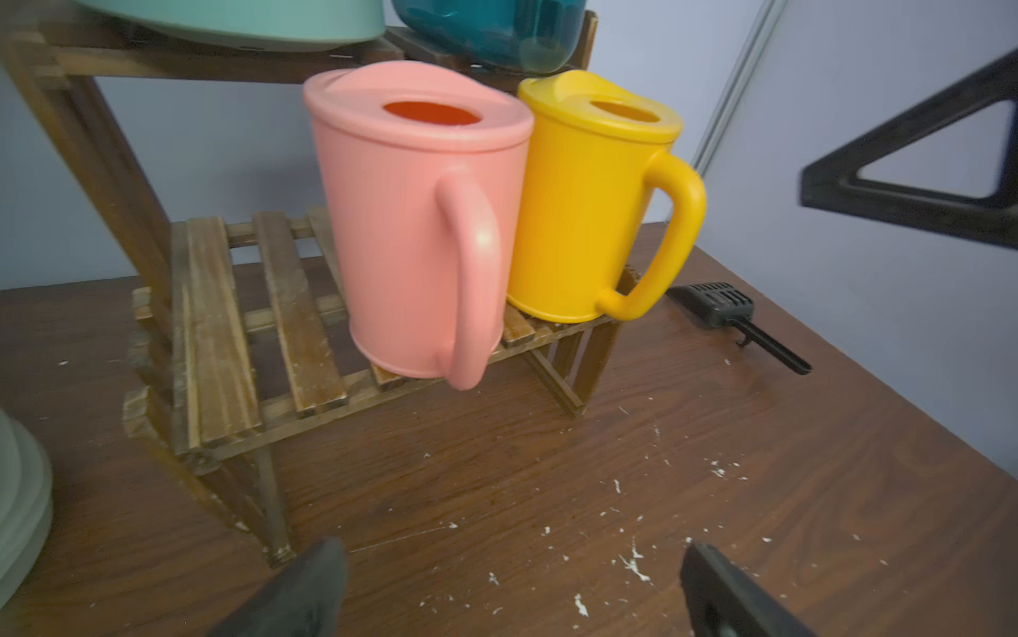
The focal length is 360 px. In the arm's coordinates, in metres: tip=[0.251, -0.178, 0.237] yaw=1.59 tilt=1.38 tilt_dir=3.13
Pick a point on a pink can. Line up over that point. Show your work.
Pink can: at (422, 138)
Going straight down, the gripper lands: below the image
Error right in the image ≈ -0.042 m
Error up in the image ≈ 0.094 m
Image right, in the arm's axes = (cos(yaw), sin(yaw)) = (cos(1.59), sin(1.59)) = (-0.019, 1.000)
Image up, in the arm's axes = (-sin(yaw), cos(yaw)) = (-1.000, -0.019)
Move = error right × image right + error up × image up = -0.042 × (-0.019, 1.000) + 0.094 × (-1.000, -0.019) = (-0.093, -0.044) m
Target = tip + move = (0.251, -0.178) + (-0.093, -0.044) = (0.158, -0.222) m
Length of the move = √((-0.093)² + (-0.044)²) = 0.103 m
Already lined up (within 0.02 m)? 0.103 ≥ 0.02, so no
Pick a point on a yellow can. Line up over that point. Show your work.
Yellow can: at (599, 160)
Going straight down, the gripper lands: below the image
Error right in the image ≈ 0.038 m
Error up in the image ≈ 0.159 m
Image right, in the arm's axes = (cos(yaw), sin(yaw)) = (cos(1.59), sin(1.59)) = (-0.019, 1.000)
Image up, in the arm's axes = (-sin(yaw), cos(yaw)) = (-1.000, -0.019)
Move = error right × image right + error up × image up = 0.038 × (-0.019, 1.000) + 0.159 × (-1.000, -0.019) = (-0.160, 0.035) m
Target = tip + move = (0.251, -0.178) + (-0.160, 0.035) = (0.091, -0.143) m
Length of the move = √((-0.160)² + 0.035²) = 0.164 m
Already lined up (within 0.02 m)? 0.164 ≥ 0.02, so no
